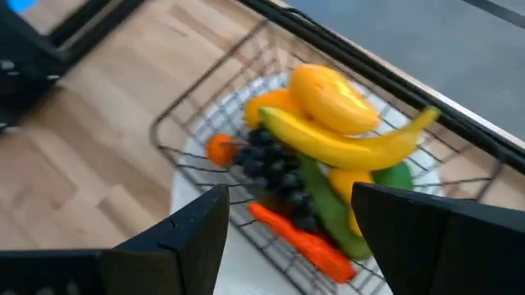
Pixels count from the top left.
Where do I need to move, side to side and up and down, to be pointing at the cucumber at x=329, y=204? 64 mm to the right / 122 mm down
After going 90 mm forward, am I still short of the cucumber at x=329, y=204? yep
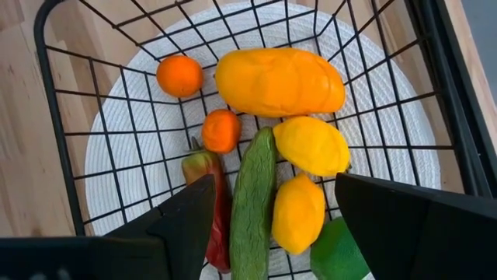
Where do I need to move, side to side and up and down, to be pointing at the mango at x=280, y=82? 11 mm to the right / 29 mm up
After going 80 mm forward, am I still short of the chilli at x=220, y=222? yep
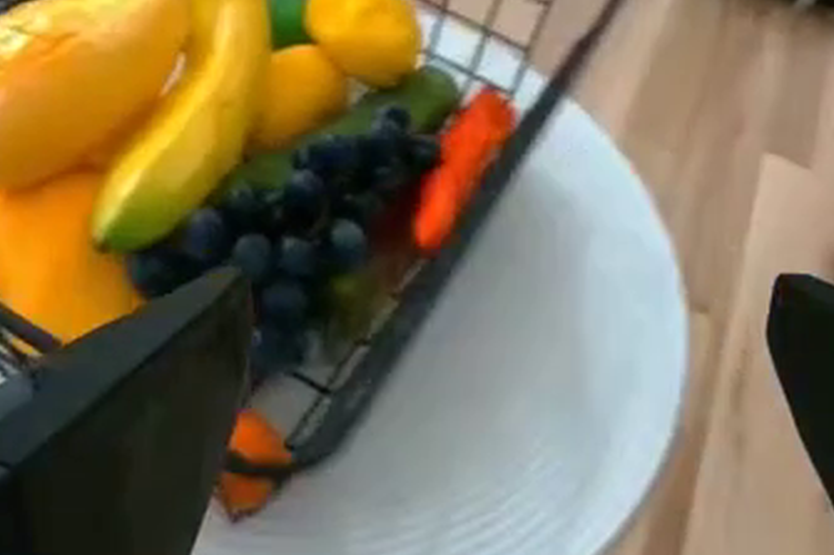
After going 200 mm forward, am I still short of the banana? yep
